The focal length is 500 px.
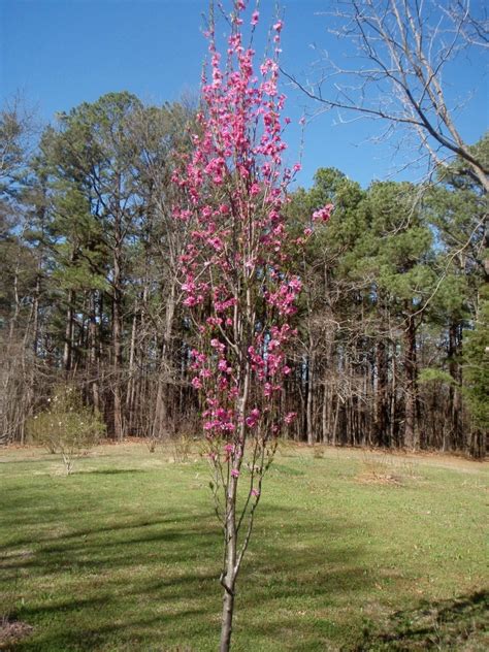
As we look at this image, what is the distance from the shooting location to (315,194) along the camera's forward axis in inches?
874

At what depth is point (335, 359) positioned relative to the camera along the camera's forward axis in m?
24.3

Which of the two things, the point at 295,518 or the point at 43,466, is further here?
the point at 43,466

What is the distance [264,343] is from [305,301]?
2073 centimetres

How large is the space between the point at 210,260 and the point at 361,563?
433 cm

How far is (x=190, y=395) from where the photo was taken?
23500mm

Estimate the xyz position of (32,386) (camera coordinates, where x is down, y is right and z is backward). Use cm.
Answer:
(266, -935, -2195)

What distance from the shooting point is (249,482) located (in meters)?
8.67

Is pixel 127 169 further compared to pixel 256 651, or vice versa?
pixel 127 169

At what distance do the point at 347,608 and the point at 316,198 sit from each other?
779 inches

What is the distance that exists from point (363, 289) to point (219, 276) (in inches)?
859

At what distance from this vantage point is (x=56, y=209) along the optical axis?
899 inches

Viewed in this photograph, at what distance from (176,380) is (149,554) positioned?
551 inches

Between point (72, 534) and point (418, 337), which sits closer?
point (72, 534)

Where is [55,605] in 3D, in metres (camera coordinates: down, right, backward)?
(2.24, -1.52, -3.99)

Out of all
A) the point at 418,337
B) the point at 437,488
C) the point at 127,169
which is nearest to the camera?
the point at 437,488

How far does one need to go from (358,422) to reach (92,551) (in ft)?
88.7

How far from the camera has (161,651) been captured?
10.8 ft

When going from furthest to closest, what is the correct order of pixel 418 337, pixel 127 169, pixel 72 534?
pixel 418 337
pixel 127 169
pixel 72 534

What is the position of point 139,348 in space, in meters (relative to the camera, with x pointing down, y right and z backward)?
(1.05, -4.96, -23.58)

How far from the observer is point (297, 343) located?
22656 millimetres

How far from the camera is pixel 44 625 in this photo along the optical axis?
361 cm

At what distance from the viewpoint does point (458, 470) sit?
49.9 ft
